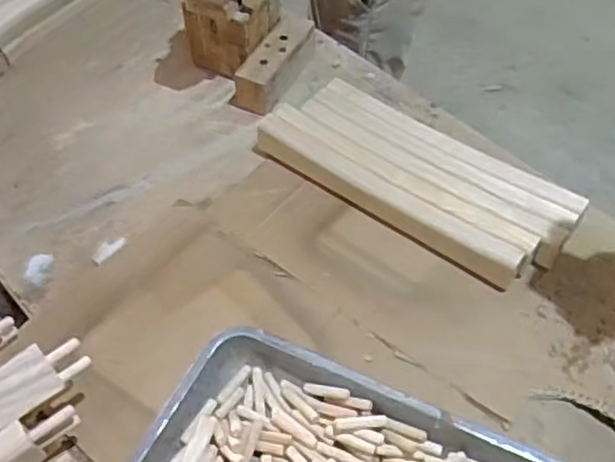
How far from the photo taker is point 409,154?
81.7cm

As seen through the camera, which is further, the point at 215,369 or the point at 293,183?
the point at 293,183

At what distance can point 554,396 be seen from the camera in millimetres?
681

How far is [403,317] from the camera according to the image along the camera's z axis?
731 mm

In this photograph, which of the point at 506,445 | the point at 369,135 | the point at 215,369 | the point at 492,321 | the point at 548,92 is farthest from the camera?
the point at 548,92

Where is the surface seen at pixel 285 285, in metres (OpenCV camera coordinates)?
(-0.025, 0.063, 0.762)

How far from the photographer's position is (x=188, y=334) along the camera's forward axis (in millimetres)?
723

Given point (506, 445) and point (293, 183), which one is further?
point (293, 183)

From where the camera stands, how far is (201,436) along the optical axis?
622mm

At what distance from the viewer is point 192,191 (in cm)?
83.5

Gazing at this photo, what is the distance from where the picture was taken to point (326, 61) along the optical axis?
989mm

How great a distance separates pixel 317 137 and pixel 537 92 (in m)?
1.371

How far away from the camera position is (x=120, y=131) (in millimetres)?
905

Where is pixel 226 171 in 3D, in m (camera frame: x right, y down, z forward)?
(-0.105, -0.077, 0.859)

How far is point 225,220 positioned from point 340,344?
0.214m

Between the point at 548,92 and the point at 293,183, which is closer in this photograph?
the point at 293,183

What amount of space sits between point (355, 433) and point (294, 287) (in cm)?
19.4

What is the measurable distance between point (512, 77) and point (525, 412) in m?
1.558

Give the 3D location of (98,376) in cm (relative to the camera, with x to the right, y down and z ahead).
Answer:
(-21.4, 14.8, 67.3)

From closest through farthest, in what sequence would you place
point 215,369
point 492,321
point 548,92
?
point 215,369, point 492,321, point 548,92

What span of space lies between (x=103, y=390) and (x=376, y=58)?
820 millimetres

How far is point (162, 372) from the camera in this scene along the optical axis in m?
0.689

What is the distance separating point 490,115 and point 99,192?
1.310 m
